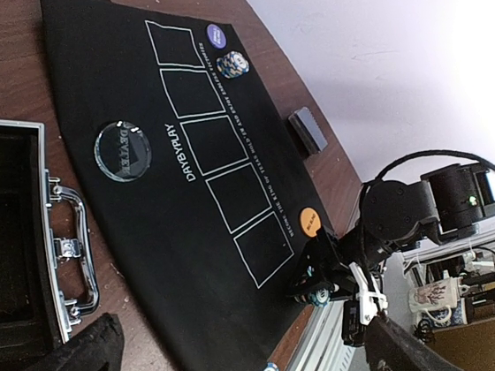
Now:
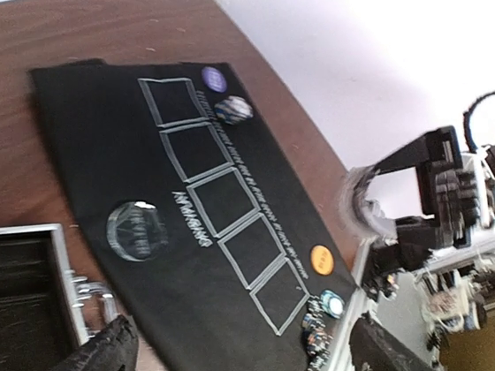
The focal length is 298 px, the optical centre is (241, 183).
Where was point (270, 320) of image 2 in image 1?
[251, 270]
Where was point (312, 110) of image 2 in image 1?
[311, 86]
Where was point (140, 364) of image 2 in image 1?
[106, 290]
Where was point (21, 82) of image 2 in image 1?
[30, 8]
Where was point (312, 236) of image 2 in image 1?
[302, 197]
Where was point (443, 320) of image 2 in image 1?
[430, 311]
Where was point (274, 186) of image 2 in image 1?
[266, 142]
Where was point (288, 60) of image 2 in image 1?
[292, 35]
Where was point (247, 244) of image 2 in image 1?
[233, 189]
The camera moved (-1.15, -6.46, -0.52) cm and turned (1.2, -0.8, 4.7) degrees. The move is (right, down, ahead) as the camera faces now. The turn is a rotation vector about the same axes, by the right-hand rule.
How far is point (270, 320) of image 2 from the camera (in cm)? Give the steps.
Same point in image 1: (251, 270)
Lens distortion: too large to triangulate
Depth: about 35.6 cm
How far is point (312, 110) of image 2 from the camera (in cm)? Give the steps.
Same point in image 1: (311, 86)
Lens distortion: too large to triangulate
Depth: about 73.9 cm
